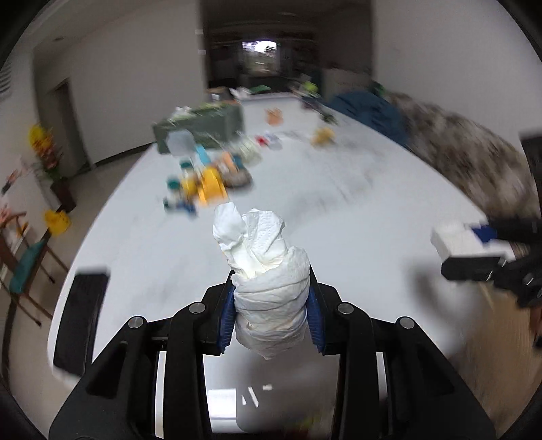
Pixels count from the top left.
Pick the nearer of the crumpled white tissue wad at <267, 271> and the white marble table at <339, 220>.
[A] the white marble table
[B] the crumpled white tissue wad
[B] the crumpled white tissue wad

how far apart the green box at <199, 129> and the crumpled white tissue wad at <267, 271>
[A] 237 millimeters
[B] 500 millimeters
[C] 727 millimeters
[D] 344 millimeters
[B] 500 millimeters

camera to the green box at <199, 129> distance pls
[A] 476 millimeters
[B] 190 millimeters
[C] 301 millimeters
[A] 476 millimeters

Point <336, 331> or point <258, 349>: which one is farther away from the camera?
[A] point <336, 331>
[B] point <258, 349>
[B] point <258, 349>

What's the distance from my viewpoint to point <276, 53>?
[A] 7642 millimeters
[B] 4106 millimeters
[C] 14224 millimeters
[D] 2206 millimeters
[B] 4106 millimeters

Is it point <186, 177> or point <200, 158> that's closer to the camera?
[A] point <200, 158>
[B] point <186, 177>
[B] point <186, 177>

For this image, determine the depth of point <404, 305>.
[A] 399 millimeters
[B] 115 millimeters
[C] 174 millimeters
[D] 263 millimeters
[C] 174 millimeters

What's the range from the camera to point <426, 200>?
[A] 308 millimeters
[B] 142 millimeters
[A] 308 millimeters

